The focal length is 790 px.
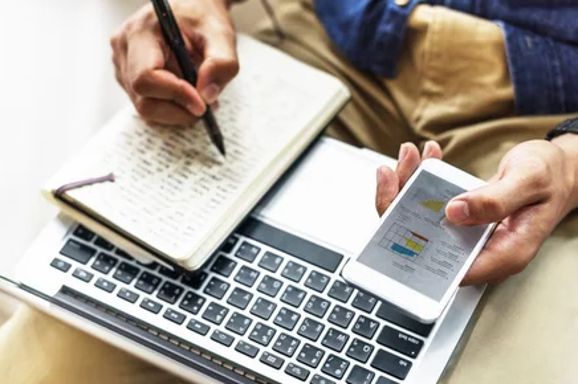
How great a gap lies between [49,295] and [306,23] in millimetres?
426

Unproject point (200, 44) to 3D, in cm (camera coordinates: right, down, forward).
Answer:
(-9, -15, 78)

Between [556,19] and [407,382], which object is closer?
[407,382]

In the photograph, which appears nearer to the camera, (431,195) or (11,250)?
(431,195)

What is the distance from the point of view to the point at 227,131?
748 millimetres

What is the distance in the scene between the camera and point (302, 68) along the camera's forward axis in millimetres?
795

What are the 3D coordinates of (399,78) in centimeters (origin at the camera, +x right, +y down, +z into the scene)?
(12, -12, 83)

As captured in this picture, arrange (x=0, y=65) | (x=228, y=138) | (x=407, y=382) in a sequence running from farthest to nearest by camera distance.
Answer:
1. (x=0, y=65)
2. (x=228, y=138)
3. (x=407, y=382)

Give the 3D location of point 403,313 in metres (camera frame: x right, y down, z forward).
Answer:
(0.09, 0.10, 0.63)

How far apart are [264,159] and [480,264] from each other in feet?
0.72

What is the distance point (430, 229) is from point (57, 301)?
32 centimetres

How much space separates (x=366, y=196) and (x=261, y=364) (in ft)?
0.61

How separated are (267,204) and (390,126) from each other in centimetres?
21

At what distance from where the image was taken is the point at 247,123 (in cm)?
75

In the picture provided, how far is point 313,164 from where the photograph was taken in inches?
29.6

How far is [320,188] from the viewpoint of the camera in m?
0.73

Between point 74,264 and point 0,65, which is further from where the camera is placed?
point 0,65

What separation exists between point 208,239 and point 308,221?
9 cm

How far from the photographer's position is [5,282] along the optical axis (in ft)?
2.32

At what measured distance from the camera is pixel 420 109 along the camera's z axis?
82 cm

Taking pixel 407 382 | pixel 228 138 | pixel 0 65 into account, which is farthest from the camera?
pixel 0 65

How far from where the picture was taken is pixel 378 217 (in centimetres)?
64

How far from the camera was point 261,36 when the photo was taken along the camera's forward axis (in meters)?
0.94
